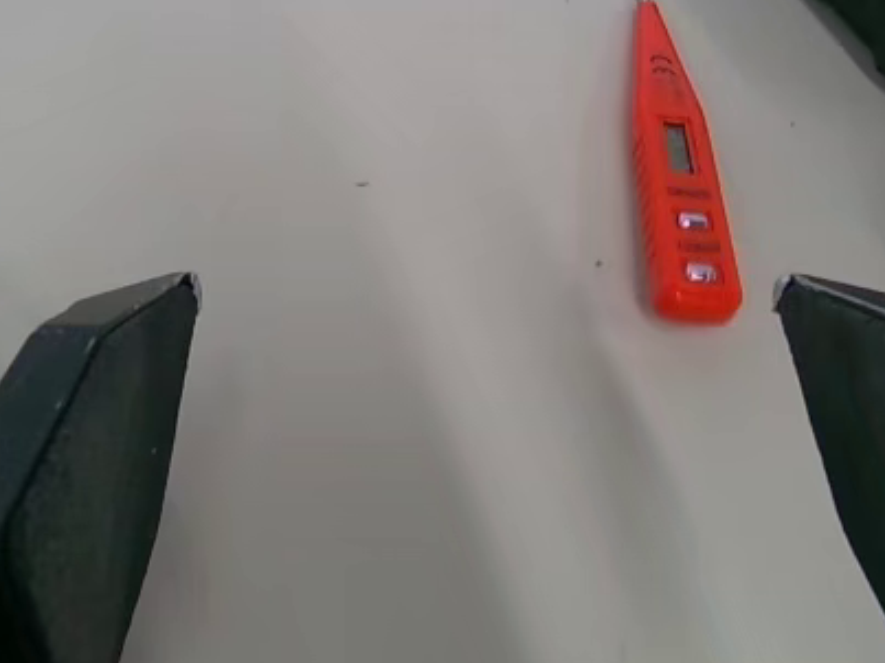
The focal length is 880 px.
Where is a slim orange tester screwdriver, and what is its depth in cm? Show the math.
Position in the image: (679, 181)
Edge pixels: (634, 157), (709, 142)
Apparent size = sqrt((709 - 634)^2 + (157 - 142)^2) = 76 px
True size: about 1.7 cm
Depth = focal length * true size / apparent size = 880 * 1.7 / 76 = 19.7 cm
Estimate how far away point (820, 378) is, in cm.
9.5
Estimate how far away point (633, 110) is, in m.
0.199
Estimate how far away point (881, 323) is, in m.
0.081
